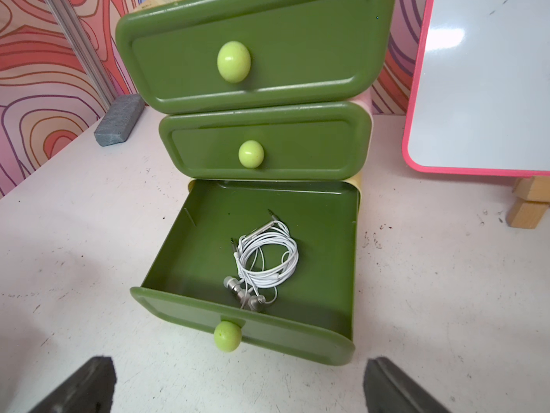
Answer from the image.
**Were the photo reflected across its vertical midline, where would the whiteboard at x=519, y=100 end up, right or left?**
Left

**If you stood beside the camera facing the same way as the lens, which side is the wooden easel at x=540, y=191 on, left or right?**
Right

